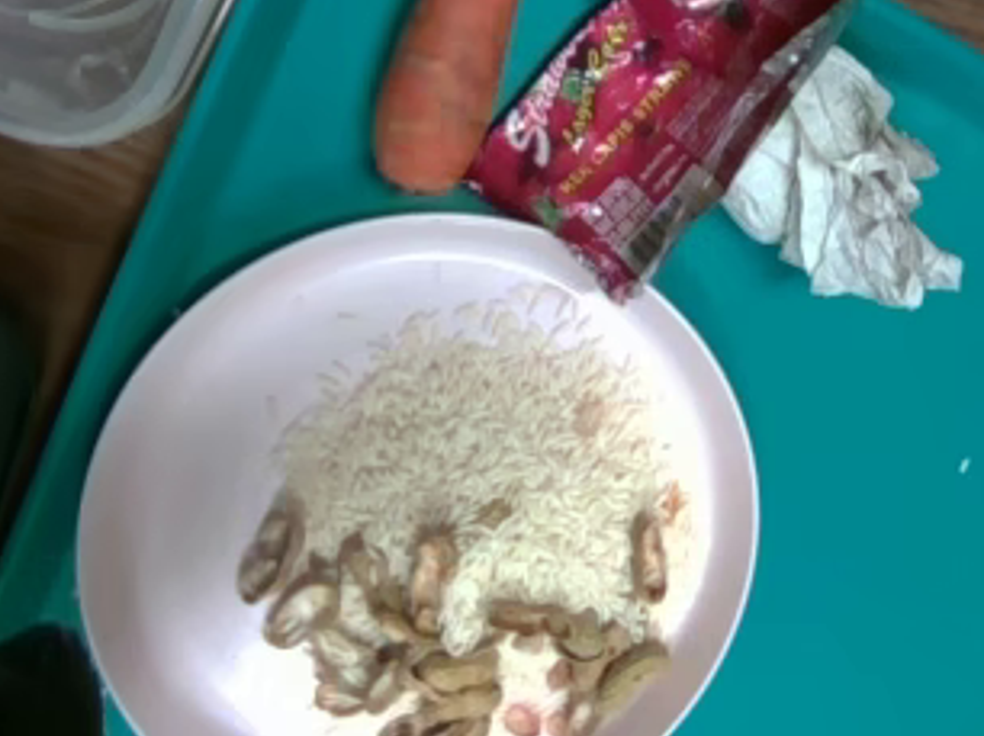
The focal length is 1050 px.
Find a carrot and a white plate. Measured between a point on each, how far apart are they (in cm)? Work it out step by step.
Carrot: at (442, 81), depth ≈ 26.0 cm
White plate: at (184, 477), depth ≈ 28.0 cm
Offset across the image ≈ 12.5 cm
Depth offset = 28.0 - 26.0 = 2.0 cm
Total distance = √(offset across the image² + depth offset²) = √(12.5² + 2.0²) = 12.7 cm
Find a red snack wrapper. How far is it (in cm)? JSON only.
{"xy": [619, 146], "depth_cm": 28.5}
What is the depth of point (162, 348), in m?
0.262
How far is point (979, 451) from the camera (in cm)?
35.0
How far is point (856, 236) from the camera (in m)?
0.283
